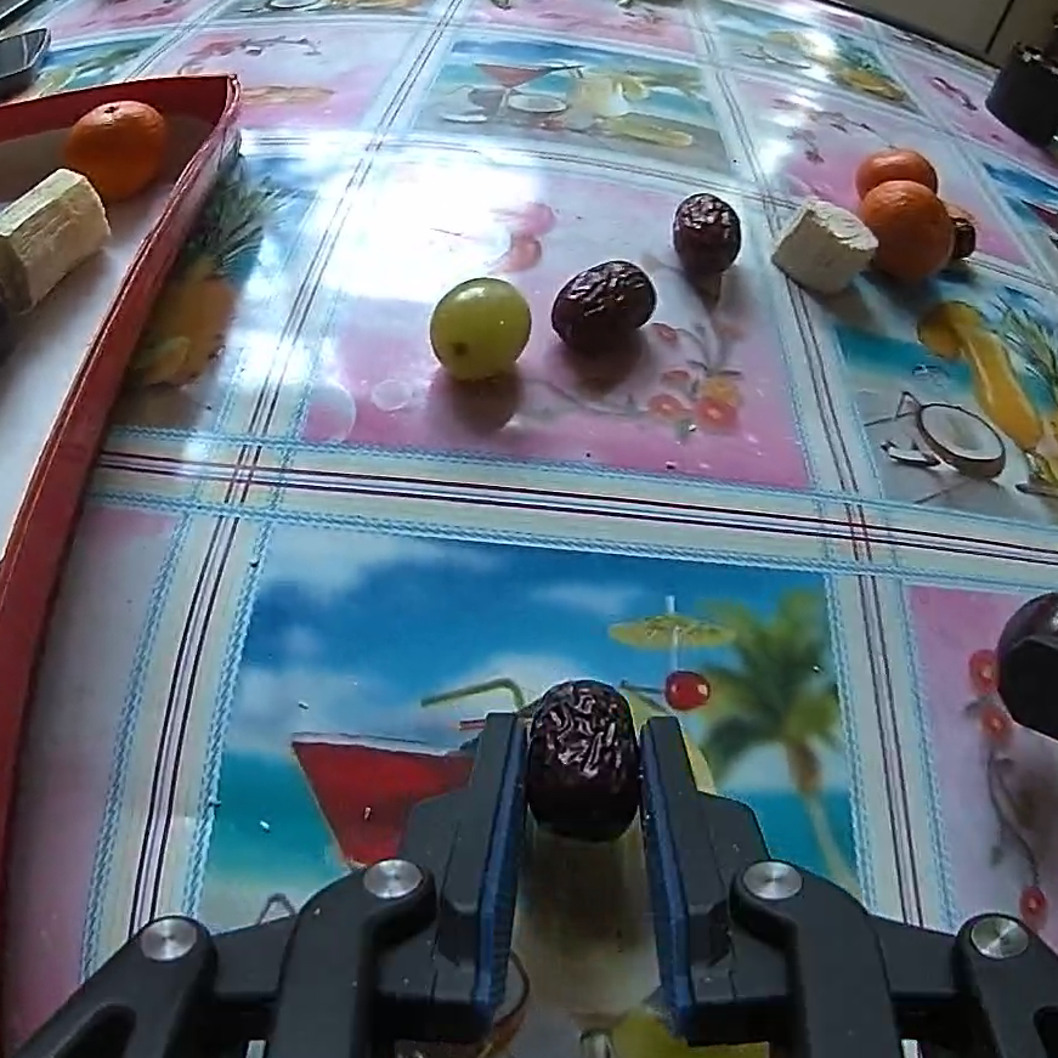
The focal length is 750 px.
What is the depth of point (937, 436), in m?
0.20
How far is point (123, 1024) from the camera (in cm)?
5.2
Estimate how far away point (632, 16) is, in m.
0.36
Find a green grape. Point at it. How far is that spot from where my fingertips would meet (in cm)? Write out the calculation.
Where the fingertips would meet: at (581, 739), depth ≈ 13.1 cm
Green grape: at (479, 327), depth ≈ 16.4 cm
Forward = object depth - fingertip depth = 16.4 - 13.1 = 3.3 cm
Right of the fingertips ≈ -2.3 cm
Down from the fingertips ≈ -8.4 cm
Total distance = √(forward² + right² + down²) = √(3.3² + (-2.3)² + (-8.4)²) = 9.3 cm
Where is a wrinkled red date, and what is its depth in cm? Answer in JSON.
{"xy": [582, 774], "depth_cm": 11.1}
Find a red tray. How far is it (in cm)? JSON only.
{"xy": [21, 561], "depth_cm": 10.6}
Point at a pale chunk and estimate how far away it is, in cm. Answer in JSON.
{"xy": [825, 245], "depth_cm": 21.4}
